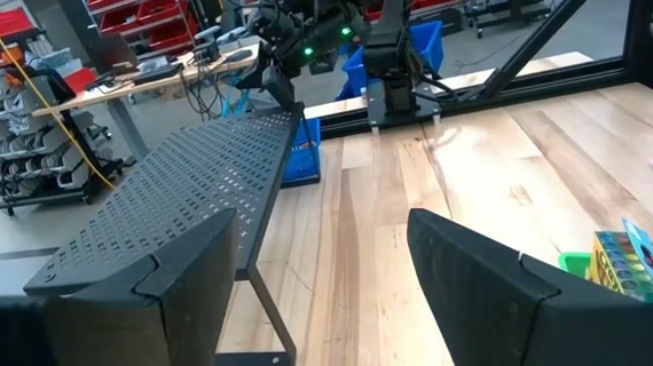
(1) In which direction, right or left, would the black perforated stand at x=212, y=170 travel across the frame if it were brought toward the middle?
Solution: Right.
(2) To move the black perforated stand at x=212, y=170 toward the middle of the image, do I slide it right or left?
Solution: Right.
